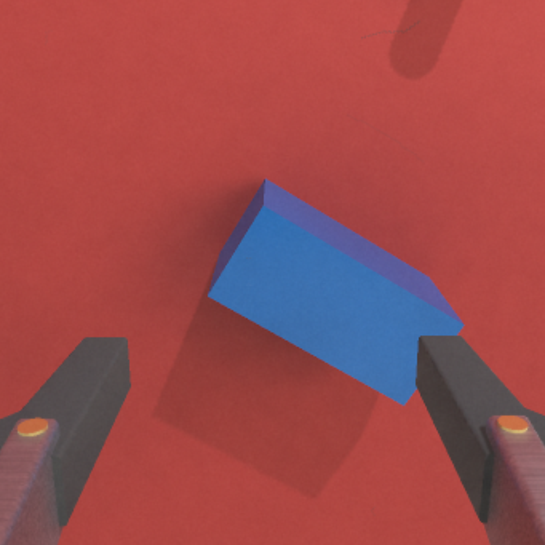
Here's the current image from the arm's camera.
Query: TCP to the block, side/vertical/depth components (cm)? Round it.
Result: right: 2 cm, up: 0 cm and forward: 4 cm
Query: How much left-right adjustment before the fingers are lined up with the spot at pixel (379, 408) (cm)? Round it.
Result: right: 4 cm
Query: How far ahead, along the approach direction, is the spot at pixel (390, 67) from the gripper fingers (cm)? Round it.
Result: 9 cm
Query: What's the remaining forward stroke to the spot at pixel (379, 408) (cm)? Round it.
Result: 9 cm
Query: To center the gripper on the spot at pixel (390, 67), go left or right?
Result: right
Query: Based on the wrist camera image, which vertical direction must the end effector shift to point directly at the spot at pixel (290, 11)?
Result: up
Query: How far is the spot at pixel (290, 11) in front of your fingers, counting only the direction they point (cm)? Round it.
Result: 9 cm
